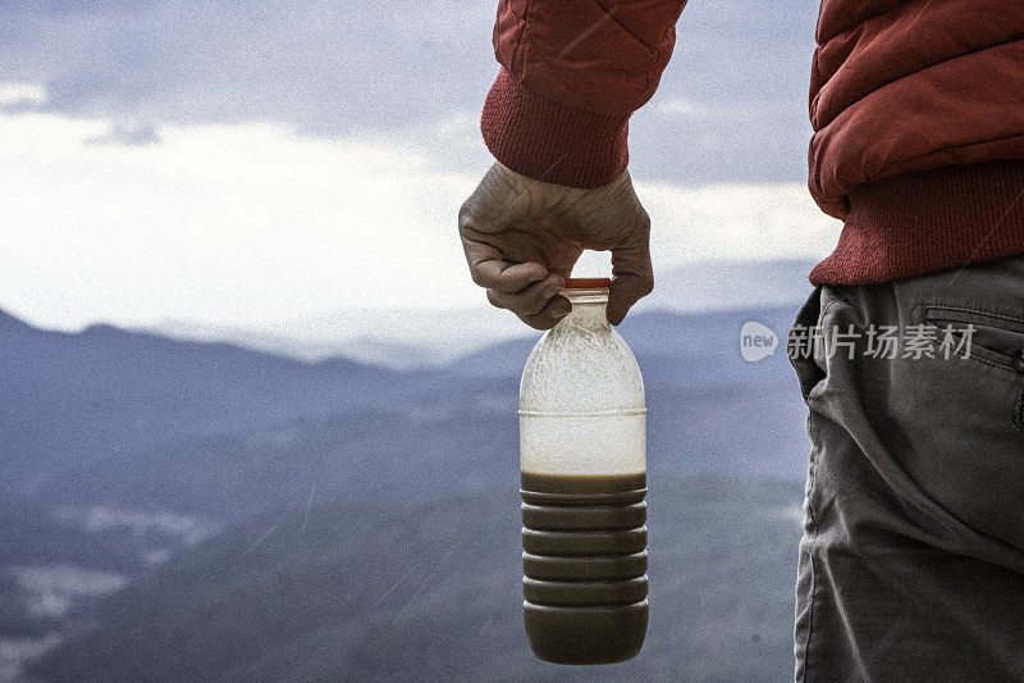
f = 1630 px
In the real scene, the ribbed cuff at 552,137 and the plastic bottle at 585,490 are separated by 240mm, point to point.
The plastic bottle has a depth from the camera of 1015mm.
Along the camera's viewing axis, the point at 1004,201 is 733mm out.
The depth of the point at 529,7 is 855mm.
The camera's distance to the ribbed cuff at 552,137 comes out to 890mm.
